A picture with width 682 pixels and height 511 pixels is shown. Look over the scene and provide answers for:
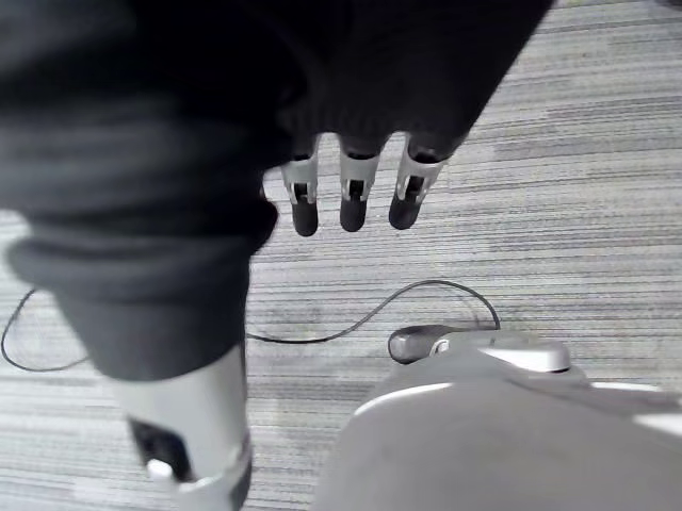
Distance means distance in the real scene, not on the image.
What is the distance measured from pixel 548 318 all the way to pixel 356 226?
494mm

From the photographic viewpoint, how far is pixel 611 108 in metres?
0.564

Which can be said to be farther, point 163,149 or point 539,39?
point 539,39

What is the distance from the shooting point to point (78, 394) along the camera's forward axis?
61.6 cm

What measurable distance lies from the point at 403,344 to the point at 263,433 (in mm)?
293

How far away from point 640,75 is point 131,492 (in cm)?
118.9

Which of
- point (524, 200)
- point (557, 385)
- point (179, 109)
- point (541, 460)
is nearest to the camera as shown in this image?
point (179, 109)

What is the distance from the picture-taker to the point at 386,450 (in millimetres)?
176

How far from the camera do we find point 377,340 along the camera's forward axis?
559 mm

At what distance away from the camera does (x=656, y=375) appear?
49.4 centimetres

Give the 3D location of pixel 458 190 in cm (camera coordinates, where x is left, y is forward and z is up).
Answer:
(-22.3, 58.6, 13.7)

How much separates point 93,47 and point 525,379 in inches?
11.12

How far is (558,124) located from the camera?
1.891 ft

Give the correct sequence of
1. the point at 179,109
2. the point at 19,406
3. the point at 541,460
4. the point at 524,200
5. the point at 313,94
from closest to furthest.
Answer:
the point at 179,109 < the point at 313,94 < the point at 541,460 < the point at 524,200 < the point at 19,406

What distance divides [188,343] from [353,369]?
525 millimetres

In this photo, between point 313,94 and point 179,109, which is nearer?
point 179,109

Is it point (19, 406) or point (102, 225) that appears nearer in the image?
point (102, 225)

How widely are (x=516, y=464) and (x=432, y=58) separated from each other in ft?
0.560

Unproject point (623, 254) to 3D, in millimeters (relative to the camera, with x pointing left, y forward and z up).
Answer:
(-473, 527, 16)

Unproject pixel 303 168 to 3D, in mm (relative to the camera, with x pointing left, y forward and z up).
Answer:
(14, 135, 41)

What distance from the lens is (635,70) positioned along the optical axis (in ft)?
1.853

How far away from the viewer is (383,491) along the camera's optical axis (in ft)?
0.500

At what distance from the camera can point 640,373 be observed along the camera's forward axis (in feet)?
1.637
